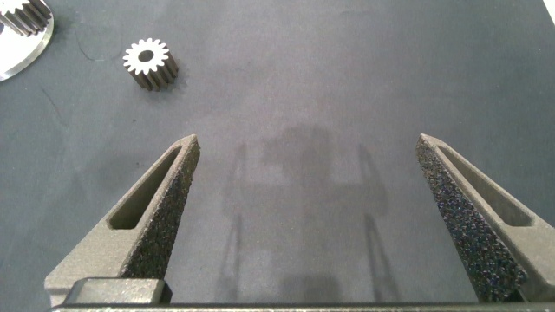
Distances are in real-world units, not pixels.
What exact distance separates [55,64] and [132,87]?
92 mm

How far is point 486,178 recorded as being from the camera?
3.70 inches

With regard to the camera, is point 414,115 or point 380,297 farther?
point 414,115

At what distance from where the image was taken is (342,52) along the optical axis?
0.935 ft

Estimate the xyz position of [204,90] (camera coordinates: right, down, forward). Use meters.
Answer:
(-0.074, -0.063, 0.271)

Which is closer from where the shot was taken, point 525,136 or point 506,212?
point 506,212

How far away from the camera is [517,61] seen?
27.7 cm

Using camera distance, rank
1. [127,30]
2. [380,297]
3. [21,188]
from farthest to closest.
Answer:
[127,30]
[21,188]
[380,297]

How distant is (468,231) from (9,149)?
1.131 feet

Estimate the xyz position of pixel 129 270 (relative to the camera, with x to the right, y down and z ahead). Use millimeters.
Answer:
(-37, 28, 69)

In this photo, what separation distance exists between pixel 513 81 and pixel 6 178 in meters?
0.468

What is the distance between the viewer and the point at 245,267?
0.687 feet

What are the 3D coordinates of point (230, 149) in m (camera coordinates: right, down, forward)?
(-0.045, -0.006, 0.247)

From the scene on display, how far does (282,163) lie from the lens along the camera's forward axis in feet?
0.791

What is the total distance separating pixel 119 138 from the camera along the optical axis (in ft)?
0.830

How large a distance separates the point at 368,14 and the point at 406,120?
133mm

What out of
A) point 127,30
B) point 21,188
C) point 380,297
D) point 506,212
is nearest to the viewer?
point 506,212

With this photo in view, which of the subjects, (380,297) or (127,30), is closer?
(380,297)

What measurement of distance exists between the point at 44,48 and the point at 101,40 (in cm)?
6.0

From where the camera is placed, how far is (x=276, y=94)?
267 mm

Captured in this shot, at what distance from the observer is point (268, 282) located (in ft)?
0.673

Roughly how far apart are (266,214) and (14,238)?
0.199m

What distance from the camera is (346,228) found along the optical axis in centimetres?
21.9
